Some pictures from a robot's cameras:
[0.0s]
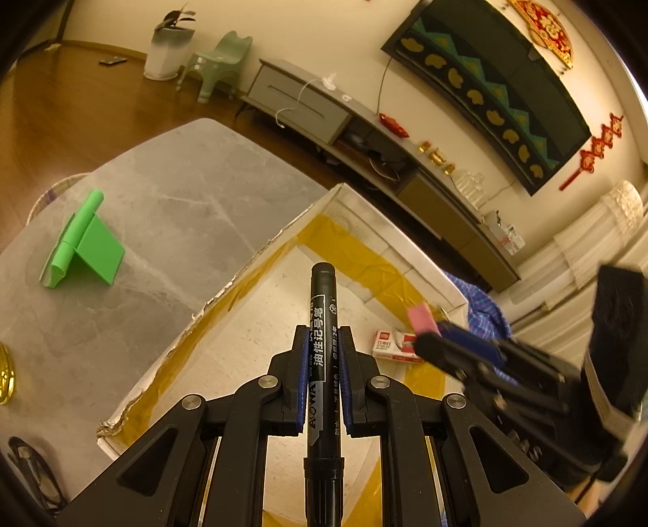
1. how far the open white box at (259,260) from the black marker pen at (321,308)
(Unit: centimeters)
6.6
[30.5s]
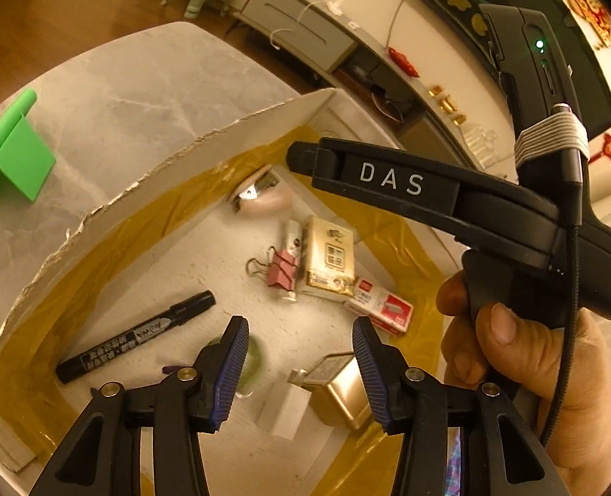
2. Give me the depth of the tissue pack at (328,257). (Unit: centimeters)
25.0
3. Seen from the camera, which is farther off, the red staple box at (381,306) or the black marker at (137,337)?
red staple box
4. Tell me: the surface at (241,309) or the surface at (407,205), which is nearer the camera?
surface at (407,205)
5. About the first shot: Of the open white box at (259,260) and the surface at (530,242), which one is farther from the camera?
surface at (530,242)
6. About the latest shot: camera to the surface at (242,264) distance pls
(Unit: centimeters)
22.7
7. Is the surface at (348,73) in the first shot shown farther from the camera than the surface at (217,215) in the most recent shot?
Yes
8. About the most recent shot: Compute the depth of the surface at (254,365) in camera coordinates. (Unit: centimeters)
19.8
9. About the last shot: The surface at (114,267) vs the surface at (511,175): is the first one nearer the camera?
Yes
